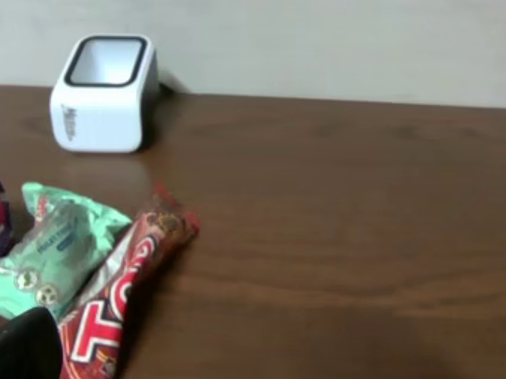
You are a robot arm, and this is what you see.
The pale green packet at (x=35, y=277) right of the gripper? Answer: no
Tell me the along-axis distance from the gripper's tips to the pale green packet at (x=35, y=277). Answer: About 15.7 cm, forward only.
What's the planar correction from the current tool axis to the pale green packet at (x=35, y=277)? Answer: The gripper should go 15.1 cm to the left and 10.3 cm down.
